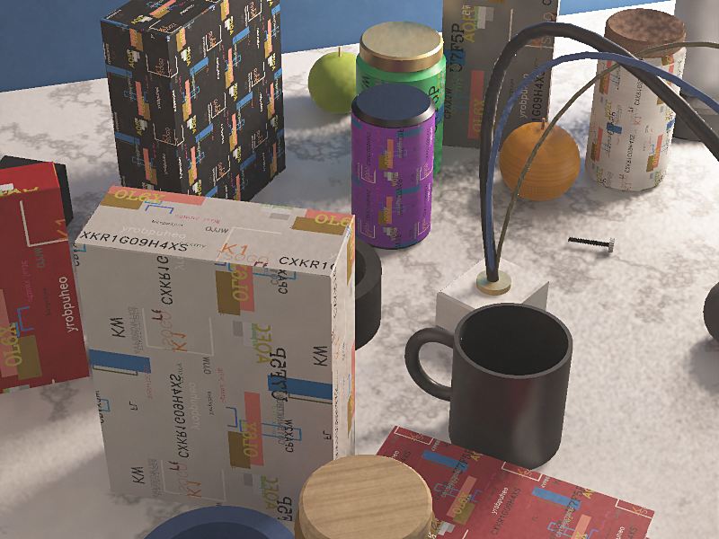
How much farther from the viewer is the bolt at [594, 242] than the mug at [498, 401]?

The difference in camera distance, the bolt at [594, 242] minus the mug at [498, 401], is 23.6 cm.

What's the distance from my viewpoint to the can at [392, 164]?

The scene depth at the can at [392, 164] is 102.7 cm.

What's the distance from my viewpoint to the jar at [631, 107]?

The jar at [631, 107] sits 109.5 cm from the camera.

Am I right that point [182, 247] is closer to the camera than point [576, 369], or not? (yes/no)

Yes

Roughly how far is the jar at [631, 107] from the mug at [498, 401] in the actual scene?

A straight line from the jar at [631, 107] to the mug at [498, 401] would be 36.1 cm long.

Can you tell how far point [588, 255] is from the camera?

The camera is separated from point [588, 255] by 107.5 cm.

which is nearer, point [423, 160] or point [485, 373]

Between point [423, 160] and point [485, 373], the one closer to the camera is point [485, 373].

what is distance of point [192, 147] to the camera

The image puts point [192, 147] at a depth of 102.9 cm.

